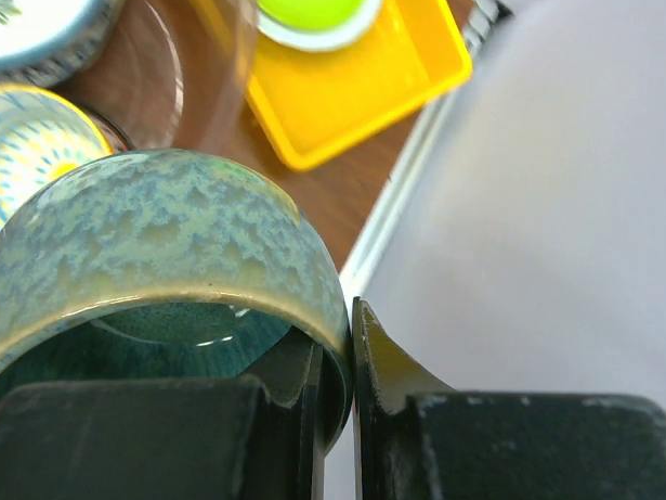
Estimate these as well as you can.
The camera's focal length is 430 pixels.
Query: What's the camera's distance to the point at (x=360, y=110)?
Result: 482 millimeters
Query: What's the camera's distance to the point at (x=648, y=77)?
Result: 331 millimeters
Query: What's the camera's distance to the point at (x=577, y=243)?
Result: 310 millimeters
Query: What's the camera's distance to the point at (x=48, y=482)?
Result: 30 millimeters
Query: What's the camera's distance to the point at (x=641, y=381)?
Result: 229 millimeters
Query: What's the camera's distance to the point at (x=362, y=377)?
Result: 83 millimeters
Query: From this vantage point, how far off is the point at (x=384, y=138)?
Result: 500 millimeters
